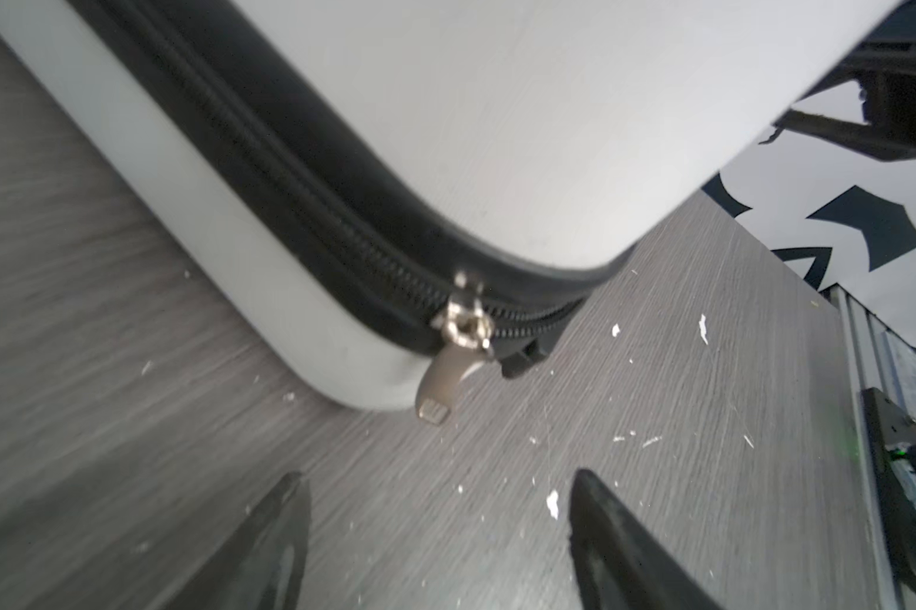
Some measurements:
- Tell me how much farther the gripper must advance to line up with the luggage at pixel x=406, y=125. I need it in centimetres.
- roughly 1.6 centimetres
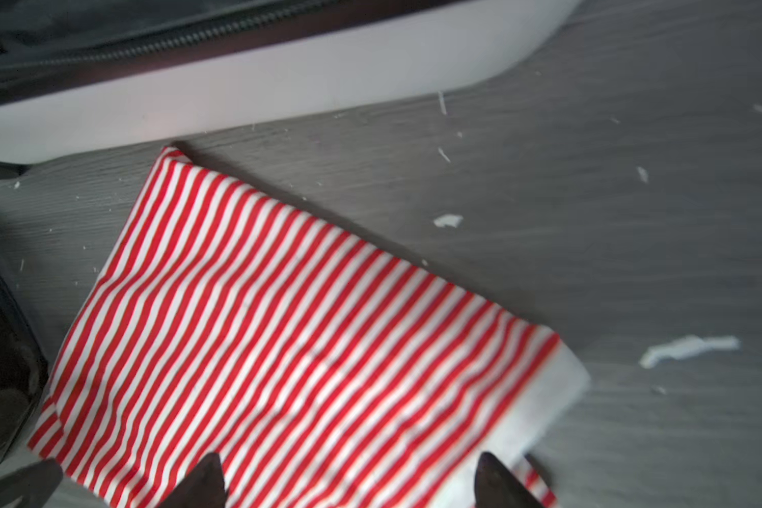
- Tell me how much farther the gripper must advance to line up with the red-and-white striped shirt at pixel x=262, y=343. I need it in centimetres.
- roughly 9.2 centimetres
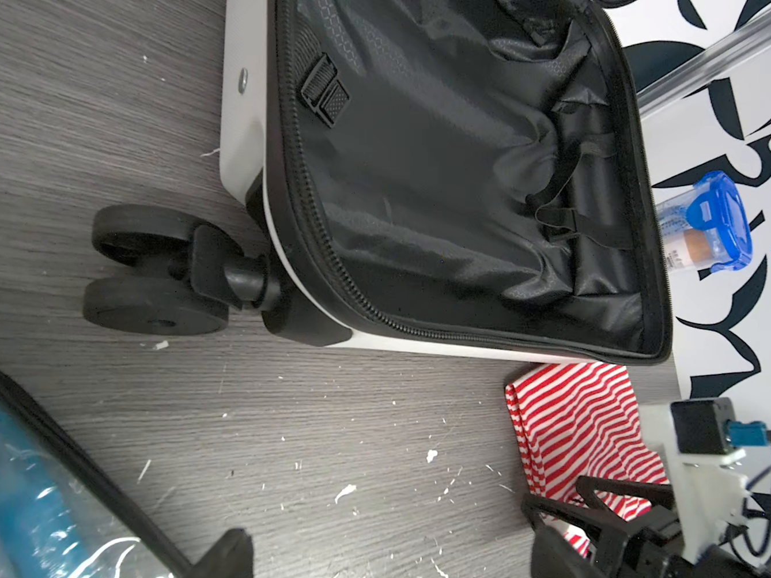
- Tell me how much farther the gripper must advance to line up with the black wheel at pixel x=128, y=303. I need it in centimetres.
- roughly 8.1 centimetres
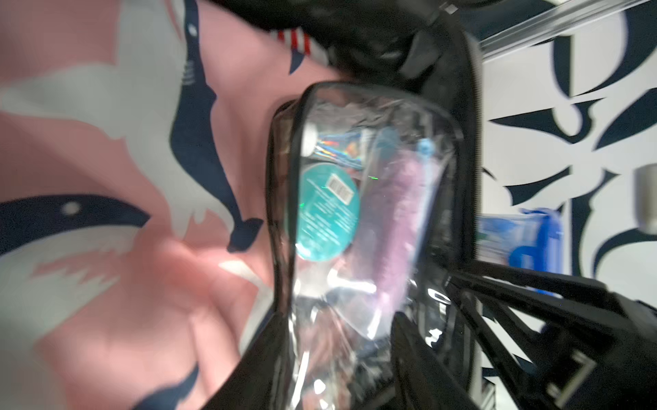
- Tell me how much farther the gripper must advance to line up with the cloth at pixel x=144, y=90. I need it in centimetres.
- roughly 2.4 centimetres
